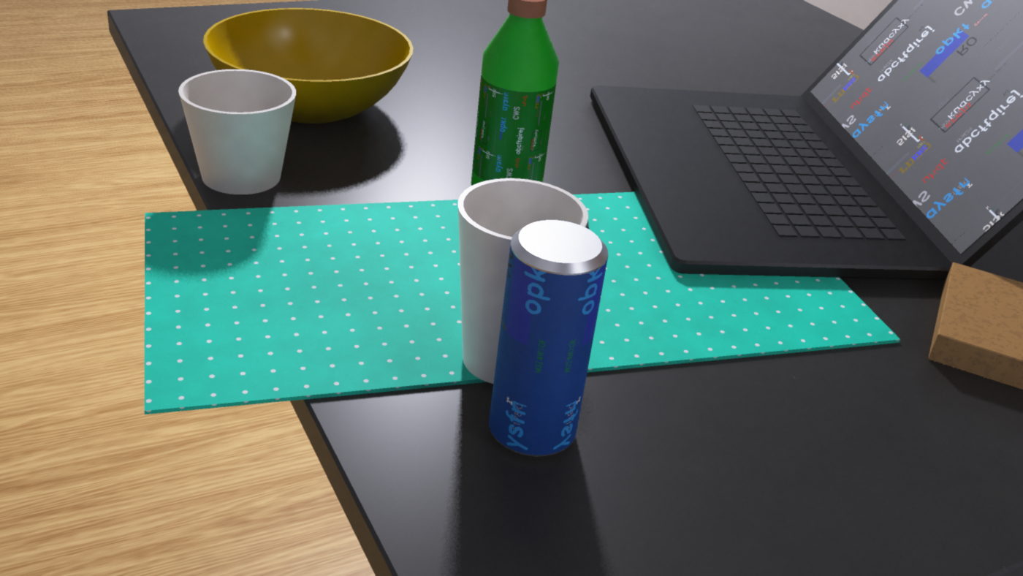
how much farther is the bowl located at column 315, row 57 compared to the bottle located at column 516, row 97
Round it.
Around 23 centimeters, I think.
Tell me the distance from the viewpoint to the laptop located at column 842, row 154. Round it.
The laptop located at column 842, row 154 sits about 100 centimeters away.
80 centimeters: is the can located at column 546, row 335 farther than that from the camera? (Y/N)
N
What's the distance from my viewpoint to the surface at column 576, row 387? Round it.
59 centimeters, roughly.
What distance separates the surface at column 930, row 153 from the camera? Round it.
I'd estimate 92 centimeters.
